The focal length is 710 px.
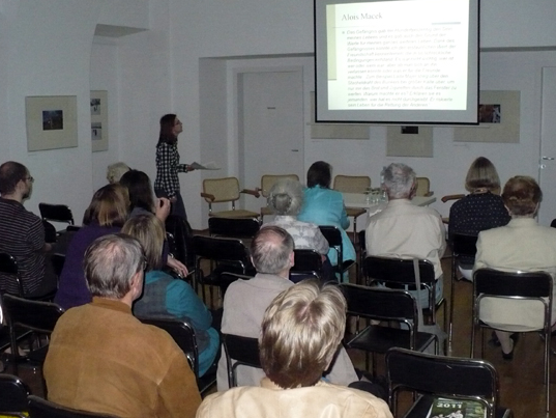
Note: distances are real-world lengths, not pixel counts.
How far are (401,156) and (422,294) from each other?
16.2 feet

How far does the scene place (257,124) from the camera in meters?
10.3

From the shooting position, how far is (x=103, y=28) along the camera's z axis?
349 inches

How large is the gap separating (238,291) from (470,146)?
6.34 meters

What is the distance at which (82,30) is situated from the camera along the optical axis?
7.80 metres

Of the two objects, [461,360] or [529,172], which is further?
[529,172]

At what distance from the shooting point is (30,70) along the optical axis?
23.8 feet

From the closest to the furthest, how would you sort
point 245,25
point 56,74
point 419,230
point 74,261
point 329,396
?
point 329,396 < point 74,261 < point 419,230 < point 56,74 < point 245,25

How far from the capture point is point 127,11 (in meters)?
9.01

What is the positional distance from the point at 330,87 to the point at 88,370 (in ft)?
22.6

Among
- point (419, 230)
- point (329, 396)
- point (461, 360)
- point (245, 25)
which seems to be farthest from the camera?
point (245, 25)

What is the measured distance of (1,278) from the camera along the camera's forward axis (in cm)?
485

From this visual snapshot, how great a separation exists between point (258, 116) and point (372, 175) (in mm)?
1938

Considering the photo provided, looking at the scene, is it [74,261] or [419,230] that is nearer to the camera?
[74,261]

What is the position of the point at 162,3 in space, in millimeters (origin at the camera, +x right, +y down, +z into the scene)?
(-1561, -2759, 9601)

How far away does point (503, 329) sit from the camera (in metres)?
4.31

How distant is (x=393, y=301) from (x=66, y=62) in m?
5.27

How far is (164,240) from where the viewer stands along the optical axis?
370 cm

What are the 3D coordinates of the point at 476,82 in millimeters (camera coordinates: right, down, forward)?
(2227, -1415, 7991)

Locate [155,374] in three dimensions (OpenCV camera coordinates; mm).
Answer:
(-418, 567, 2429)

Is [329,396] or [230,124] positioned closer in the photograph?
[329,396]

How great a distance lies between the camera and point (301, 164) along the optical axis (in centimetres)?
997

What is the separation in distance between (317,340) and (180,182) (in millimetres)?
8290
